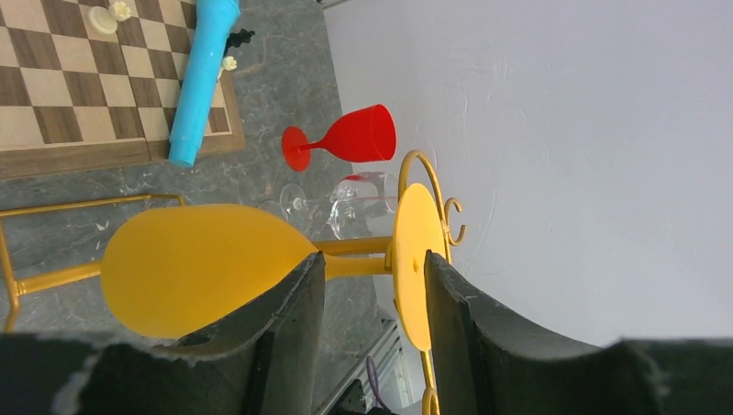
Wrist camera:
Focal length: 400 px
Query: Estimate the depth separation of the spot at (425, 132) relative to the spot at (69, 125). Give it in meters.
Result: 0.455m
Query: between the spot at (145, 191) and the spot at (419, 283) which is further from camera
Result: the spot at (145, 191)
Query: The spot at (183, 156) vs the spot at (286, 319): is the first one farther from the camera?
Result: yes
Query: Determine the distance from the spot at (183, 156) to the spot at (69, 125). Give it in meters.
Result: 0.098m
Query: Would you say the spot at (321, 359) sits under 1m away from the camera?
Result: yes
